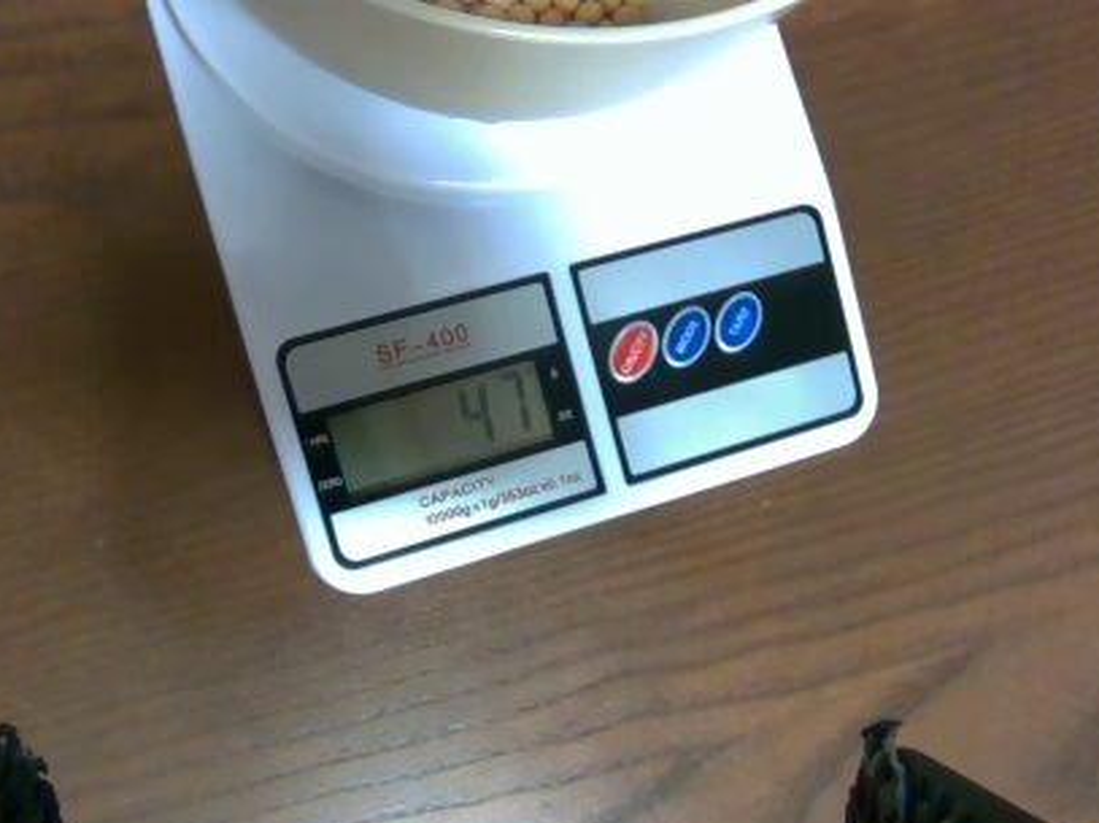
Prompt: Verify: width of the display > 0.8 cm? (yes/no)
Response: yes

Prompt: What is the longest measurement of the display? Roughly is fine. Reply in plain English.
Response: Maybe 5 cm.

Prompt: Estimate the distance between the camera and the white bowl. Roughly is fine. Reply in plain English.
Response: About 14 cm.

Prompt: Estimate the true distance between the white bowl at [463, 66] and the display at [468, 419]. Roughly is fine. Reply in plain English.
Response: About 9 cm.

